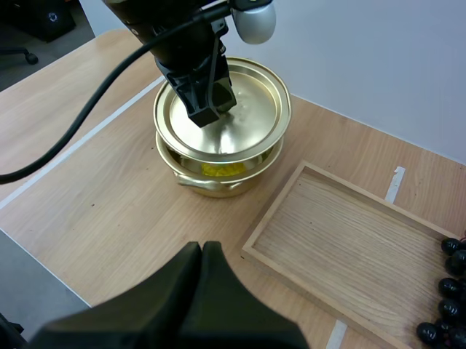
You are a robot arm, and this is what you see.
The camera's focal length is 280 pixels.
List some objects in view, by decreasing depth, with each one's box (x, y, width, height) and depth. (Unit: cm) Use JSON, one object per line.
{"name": "wooden tray", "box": [242, 162, 213, 186], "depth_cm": 33.2}
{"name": "yellow object", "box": [201, 163, 46, 14], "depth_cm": 32.8}
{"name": "gold metal pot", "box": [156, 133, 127, 65], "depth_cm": 32.0}

